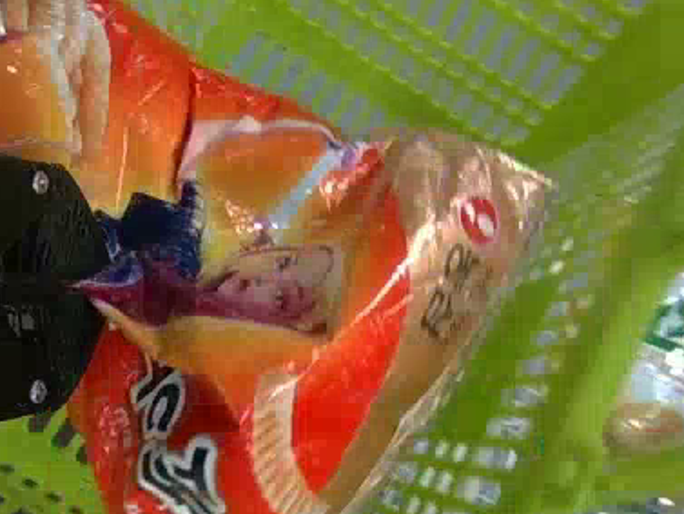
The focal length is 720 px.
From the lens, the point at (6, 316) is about 0.134 m away.
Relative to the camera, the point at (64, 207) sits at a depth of 0.151 m.
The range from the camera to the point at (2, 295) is 0.132 m.
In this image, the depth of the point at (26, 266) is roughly 0.139 m.
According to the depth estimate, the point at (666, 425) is 0.430 m from the camera.
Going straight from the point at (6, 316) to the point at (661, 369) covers 0.409 m.
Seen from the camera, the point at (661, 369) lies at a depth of 0.441 m.
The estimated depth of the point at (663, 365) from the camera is 0.443 m.
